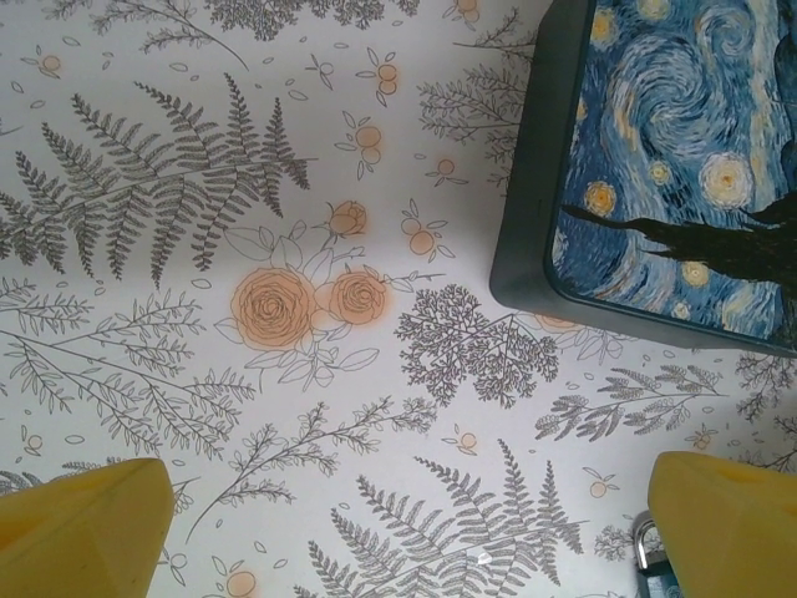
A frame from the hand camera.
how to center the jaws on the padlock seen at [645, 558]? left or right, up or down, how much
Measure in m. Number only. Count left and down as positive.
-0.123, 0.156
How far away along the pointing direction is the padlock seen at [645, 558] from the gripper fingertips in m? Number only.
0.095
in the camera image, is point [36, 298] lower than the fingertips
no
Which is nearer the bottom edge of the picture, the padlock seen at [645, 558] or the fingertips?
the padlock seen at [645, 558]
